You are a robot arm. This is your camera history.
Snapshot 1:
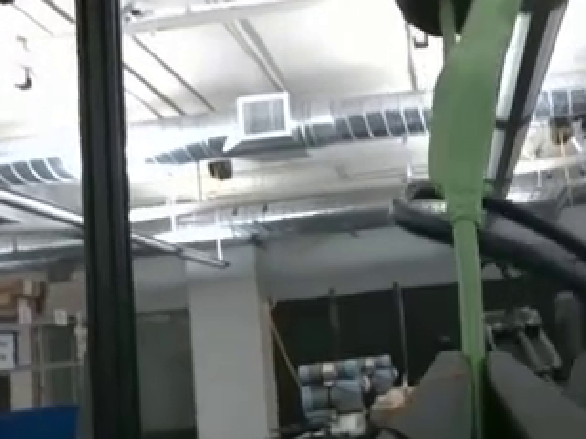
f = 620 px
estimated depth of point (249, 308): 5.32 meters
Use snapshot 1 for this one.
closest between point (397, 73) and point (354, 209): Point (397, 73)
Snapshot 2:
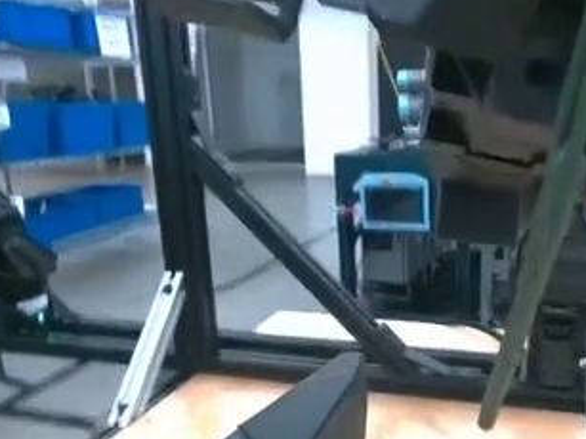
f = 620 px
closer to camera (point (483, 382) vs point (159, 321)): Point (483, 382)
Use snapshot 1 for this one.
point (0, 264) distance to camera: 4.78 meters
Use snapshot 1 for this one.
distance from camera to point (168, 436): 5.21 meters
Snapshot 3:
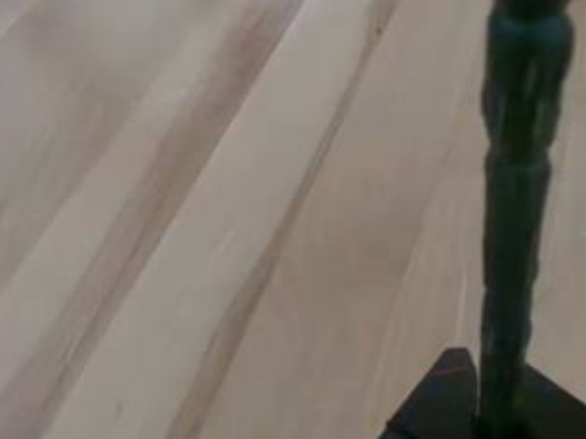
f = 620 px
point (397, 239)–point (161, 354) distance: 0.09 meters
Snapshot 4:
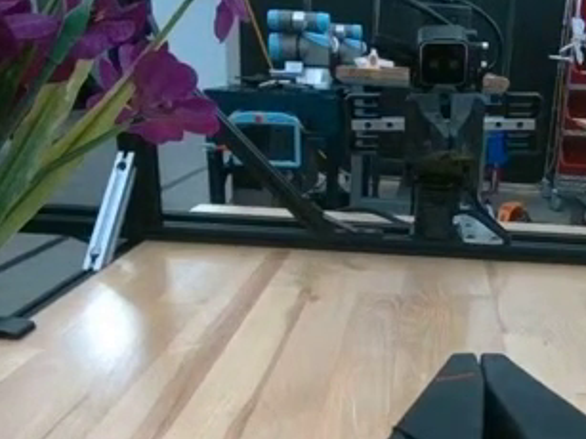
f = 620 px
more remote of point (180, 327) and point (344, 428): Point (180, 327)
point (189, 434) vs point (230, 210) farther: Point (230, 210)
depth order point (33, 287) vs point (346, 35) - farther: Point (346, 35)
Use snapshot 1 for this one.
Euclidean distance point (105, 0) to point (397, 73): 3.56 meters
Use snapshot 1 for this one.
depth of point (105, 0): 0.73 meters
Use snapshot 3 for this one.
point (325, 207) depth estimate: 0.24 meters
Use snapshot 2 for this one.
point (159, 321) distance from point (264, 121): 4.73 meters
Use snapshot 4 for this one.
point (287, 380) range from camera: 0.47 meters
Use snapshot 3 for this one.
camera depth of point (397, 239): 0.22 meters
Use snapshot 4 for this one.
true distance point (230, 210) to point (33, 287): 0.30 meters
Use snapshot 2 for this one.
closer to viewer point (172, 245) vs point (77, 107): Point (172, 245)
